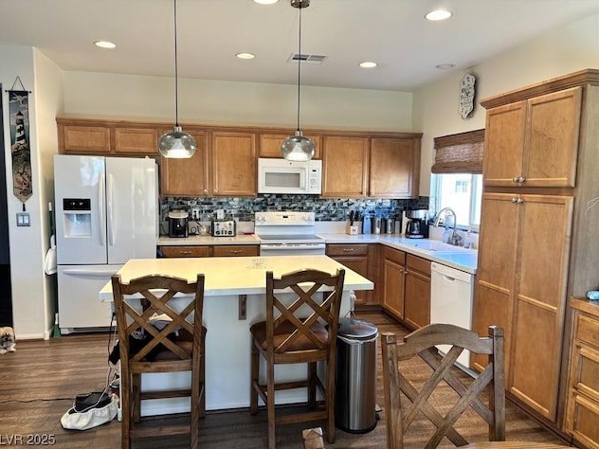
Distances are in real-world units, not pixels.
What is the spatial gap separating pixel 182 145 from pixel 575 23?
9.01 ft

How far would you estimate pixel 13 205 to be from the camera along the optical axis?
382 centimetres

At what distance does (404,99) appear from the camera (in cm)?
532

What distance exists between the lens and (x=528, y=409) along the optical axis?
110 inches

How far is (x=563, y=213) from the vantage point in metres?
2.43

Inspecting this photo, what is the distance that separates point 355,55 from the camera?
12.3 feet

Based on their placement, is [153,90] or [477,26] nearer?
[477,26]

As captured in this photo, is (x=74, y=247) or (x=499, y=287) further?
(x=74, y=247)

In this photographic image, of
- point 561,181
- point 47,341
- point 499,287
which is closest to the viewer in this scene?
point 561,181

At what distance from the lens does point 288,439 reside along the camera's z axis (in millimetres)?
2501

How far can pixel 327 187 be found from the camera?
16.3ft

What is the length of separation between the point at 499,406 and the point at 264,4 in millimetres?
2510

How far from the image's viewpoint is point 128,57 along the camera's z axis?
3930 millimetres

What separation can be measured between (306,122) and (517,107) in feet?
9.02

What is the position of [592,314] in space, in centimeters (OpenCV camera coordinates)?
(157, 48, 229)

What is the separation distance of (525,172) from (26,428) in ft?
11.3

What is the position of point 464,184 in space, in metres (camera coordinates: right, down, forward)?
(1.72, -0.42, 4.46)

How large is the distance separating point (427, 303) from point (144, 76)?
3.77 m

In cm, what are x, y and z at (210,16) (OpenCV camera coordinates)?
(-60, -141, 291)

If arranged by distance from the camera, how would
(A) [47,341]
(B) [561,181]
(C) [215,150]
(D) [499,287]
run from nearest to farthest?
1. (B) [561,181]
2. (D) [499,287]
3. (A) [47,341]
4. (C) [215,150]

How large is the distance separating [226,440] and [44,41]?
3.38 m

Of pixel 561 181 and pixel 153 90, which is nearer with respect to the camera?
pixel 561 181

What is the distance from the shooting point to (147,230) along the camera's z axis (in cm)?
416
